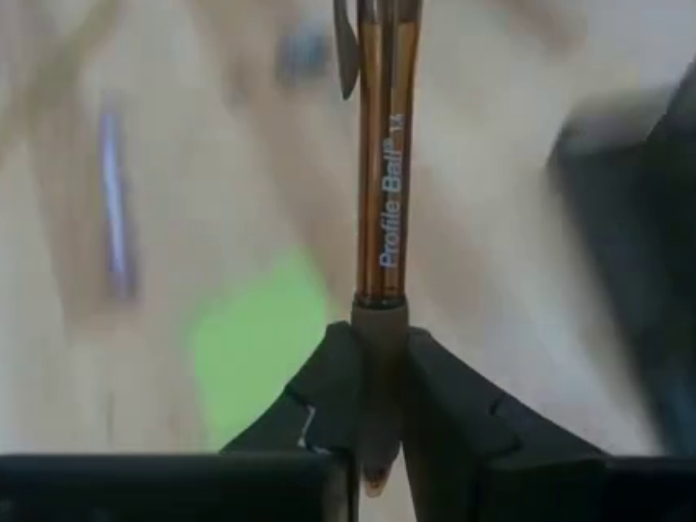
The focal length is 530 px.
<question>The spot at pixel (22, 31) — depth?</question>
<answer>Around 39.9 cm.</answer>
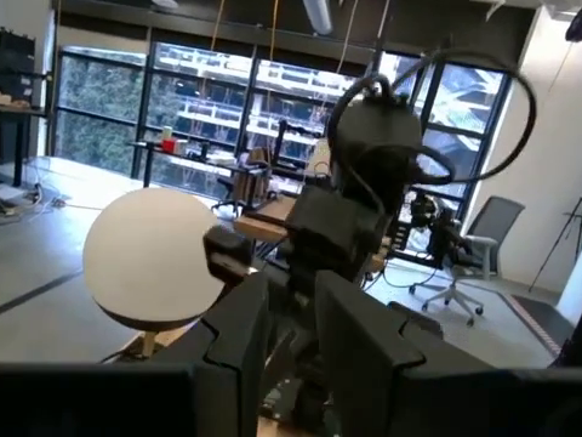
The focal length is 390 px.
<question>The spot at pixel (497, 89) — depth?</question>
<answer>Around 479.3 cm.</answer>
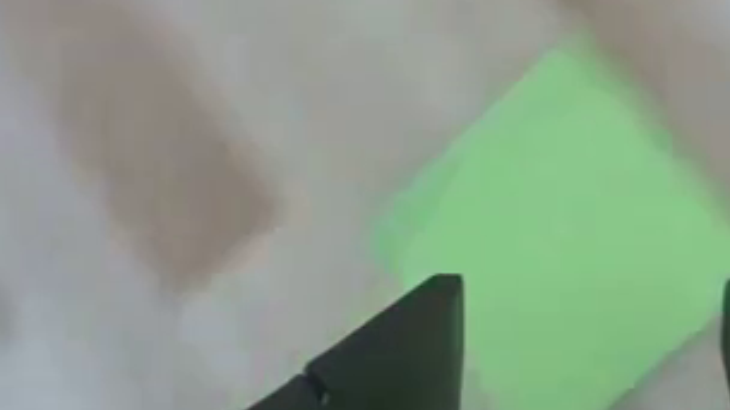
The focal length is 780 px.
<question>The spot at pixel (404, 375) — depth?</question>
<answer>Around 7.6 cm.</answer>
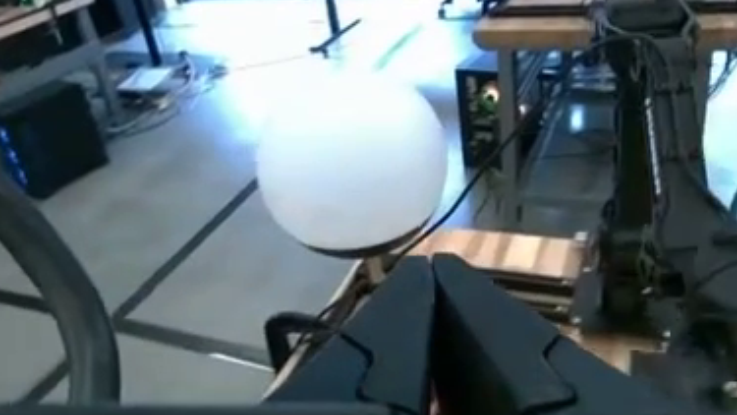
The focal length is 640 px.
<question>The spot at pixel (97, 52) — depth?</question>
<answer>Around 371.0 cm.</answer>
